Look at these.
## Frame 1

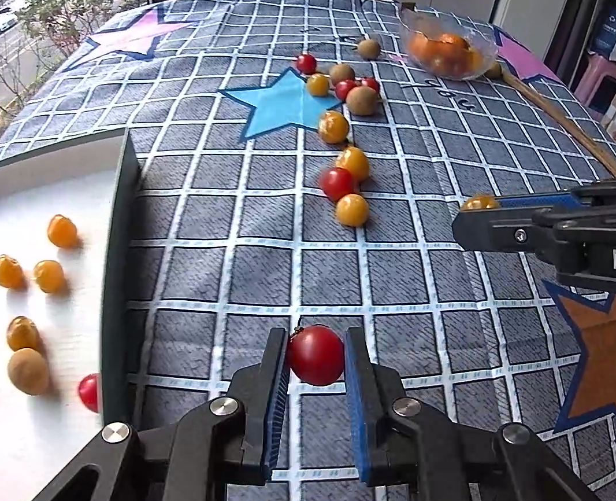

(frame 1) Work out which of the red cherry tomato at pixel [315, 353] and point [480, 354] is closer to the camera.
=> the red cherry tomato at pixel [315, 353]
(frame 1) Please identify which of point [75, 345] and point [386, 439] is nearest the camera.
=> point [386, 439]
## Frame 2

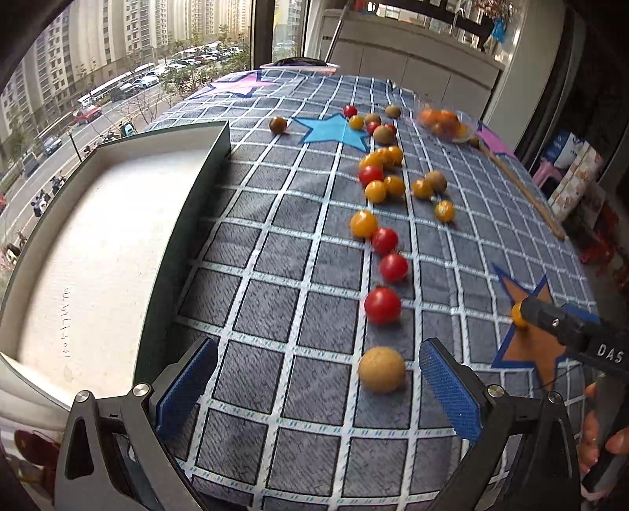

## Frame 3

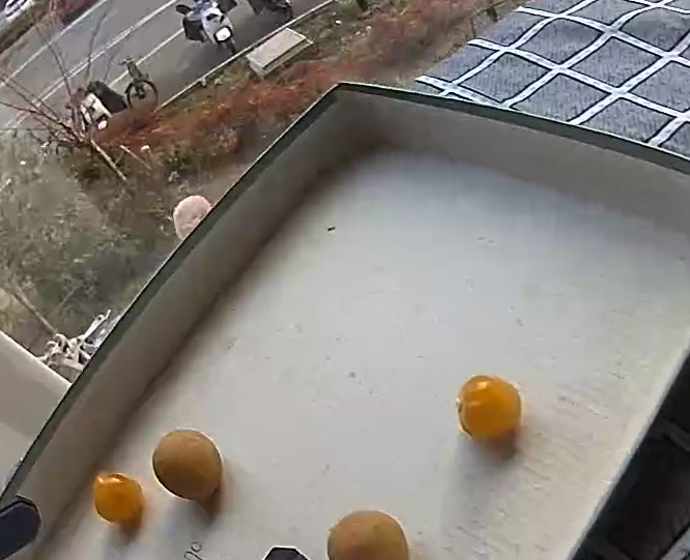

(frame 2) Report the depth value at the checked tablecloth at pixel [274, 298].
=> about 15.1 cm
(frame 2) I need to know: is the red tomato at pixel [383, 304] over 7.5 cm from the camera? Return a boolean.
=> true
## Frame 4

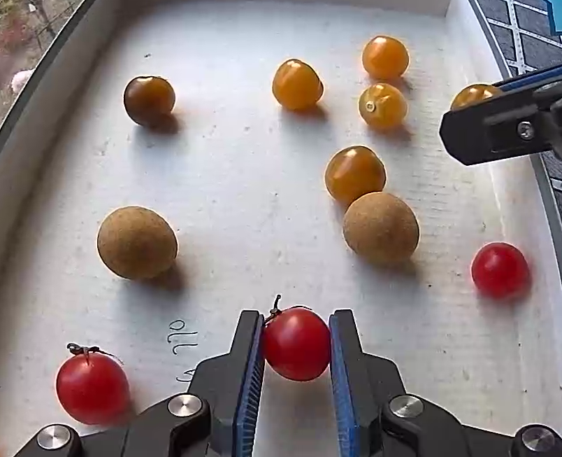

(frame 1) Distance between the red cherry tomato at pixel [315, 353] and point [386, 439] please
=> about 4.5 cm
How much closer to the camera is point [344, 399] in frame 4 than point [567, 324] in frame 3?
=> 12.6 cm
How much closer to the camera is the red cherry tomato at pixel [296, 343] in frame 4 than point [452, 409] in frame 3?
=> 9.7 cm
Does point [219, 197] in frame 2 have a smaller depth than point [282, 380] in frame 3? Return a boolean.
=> true
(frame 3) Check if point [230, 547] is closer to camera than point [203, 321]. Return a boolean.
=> true
